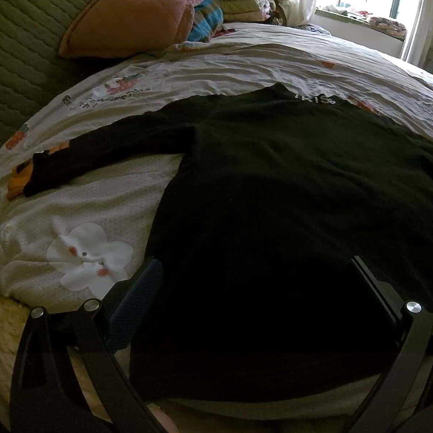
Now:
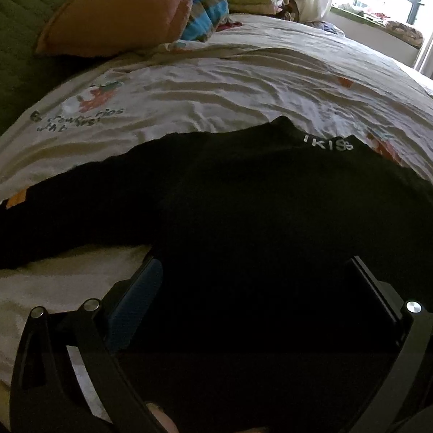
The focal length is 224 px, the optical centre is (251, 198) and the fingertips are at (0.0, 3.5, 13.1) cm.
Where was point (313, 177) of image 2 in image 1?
[304, 116]
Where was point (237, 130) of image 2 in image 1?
[243, 93]
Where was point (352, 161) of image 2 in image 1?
[336, 110]
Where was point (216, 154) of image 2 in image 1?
[230, 105]
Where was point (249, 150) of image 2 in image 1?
[254, 103]
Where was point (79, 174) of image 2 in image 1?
[119, 124]
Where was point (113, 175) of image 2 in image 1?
[150, 121]
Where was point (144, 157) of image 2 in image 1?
[175, 109]
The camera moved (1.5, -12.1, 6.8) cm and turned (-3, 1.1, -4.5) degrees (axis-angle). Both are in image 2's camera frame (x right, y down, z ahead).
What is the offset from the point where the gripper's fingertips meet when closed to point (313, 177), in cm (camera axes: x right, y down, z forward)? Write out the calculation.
In image 1: (304, 116)
Lens distortion: too large to triangulate
Depth: about 27.3 cm
Right of the camera: about 7.8 cm
Down from the camera: about -2.6 cm
Offset = (right, down, depth) - fingertips = (7.8, -2.6, 27.3) - (0.0, 3.5, 13.1) = (7.8, -6.1, 14.2) cm
Is that point where the fingertips would close? no
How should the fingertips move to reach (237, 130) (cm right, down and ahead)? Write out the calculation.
In image 1: (243, 93)
Lens distortion: too large to triangulate
Depth: about 32.2 cm
Right of the camera: about -2.1 cm
Down from the camera: about -10.2 cm
Offset = (right, down, depth) - fingertips = (-2.1, -10.2, 32.2) - (0.0, 3.5, 13.1) = (-2.1, -13.7, 19.1) cm
Is that point where the fingertips would close? no
